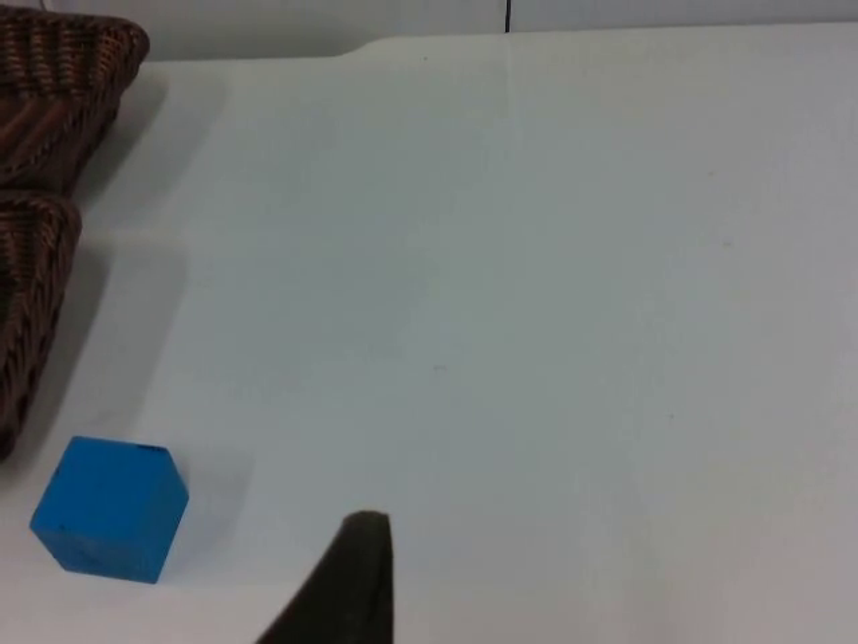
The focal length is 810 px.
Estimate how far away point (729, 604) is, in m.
0.394
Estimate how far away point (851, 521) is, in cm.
42.0
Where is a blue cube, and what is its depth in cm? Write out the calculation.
Position in the image: (109, 513)
Endpoints: (41, 498), (180, 519)
Span in pixels = √((180 - 41)² + (519 - 498)²) = 141 px
Physical span ≈ 6.7 cm
Depth = focal length · physical span / span in pixels = 810 · 6.7 / 141 = 38.5 cm
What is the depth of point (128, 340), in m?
0.508
